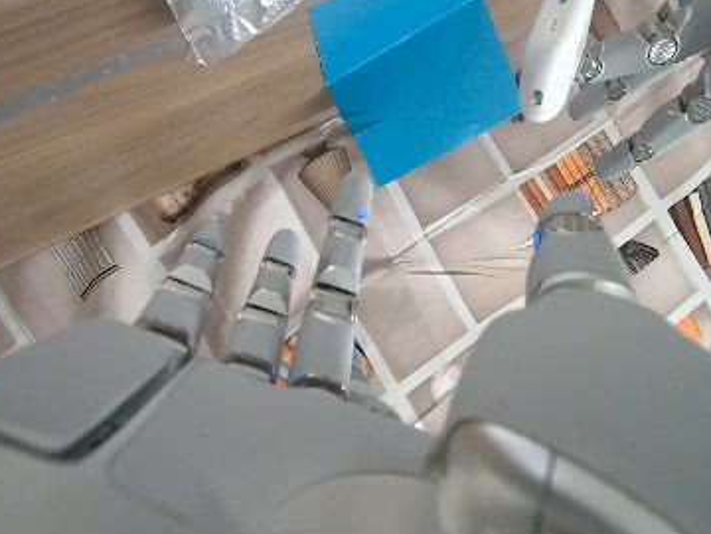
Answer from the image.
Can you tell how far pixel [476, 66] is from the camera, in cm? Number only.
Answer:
54.5
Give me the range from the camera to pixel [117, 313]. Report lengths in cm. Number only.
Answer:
58.1
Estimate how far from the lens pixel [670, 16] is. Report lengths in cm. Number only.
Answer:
21.8
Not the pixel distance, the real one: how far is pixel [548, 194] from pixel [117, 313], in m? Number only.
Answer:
0.636
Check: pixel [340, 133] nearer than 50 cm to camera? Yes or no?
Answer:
no
